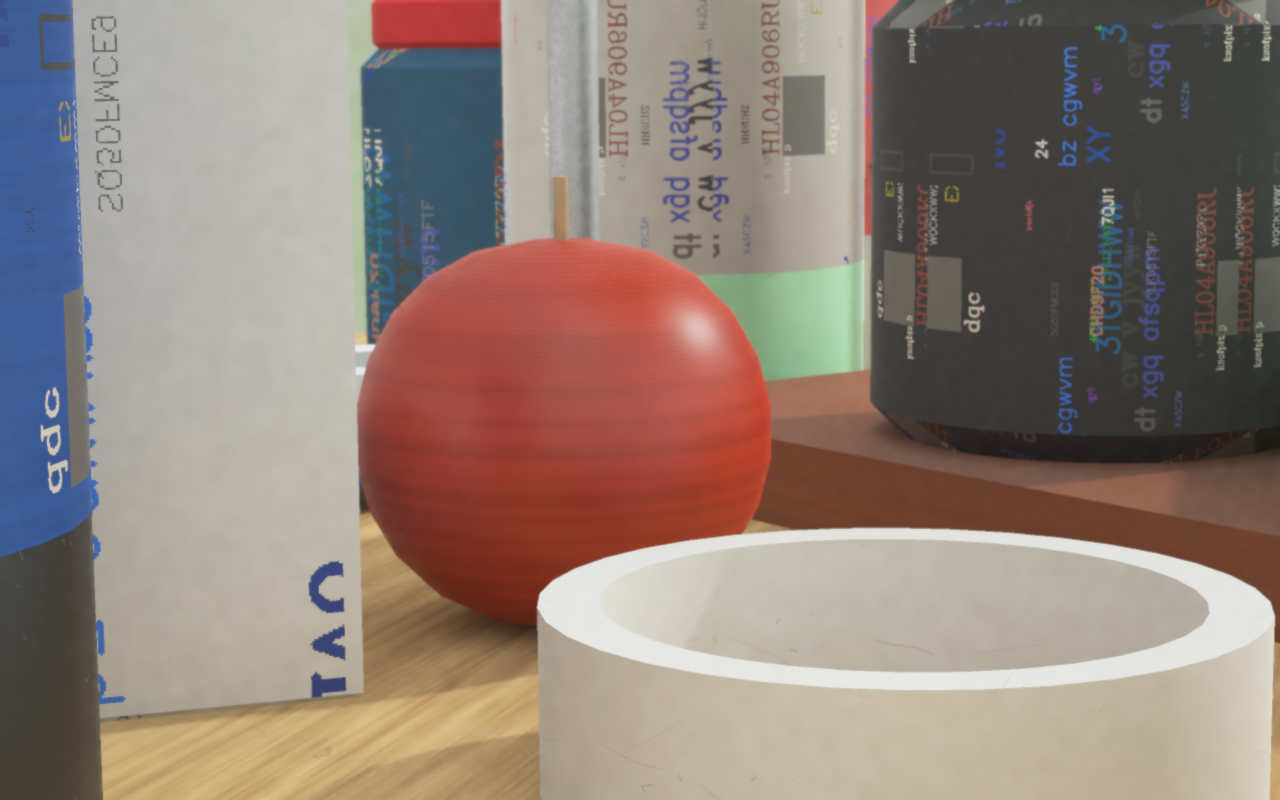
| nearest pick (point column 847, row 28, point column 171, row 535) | point column 171, row 535 |
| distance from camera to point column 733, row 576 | 13.9 in |
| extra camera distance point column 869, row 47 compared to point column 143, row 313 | 13.3 in |
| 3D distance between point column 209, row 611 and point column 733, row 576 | 2.9 in |
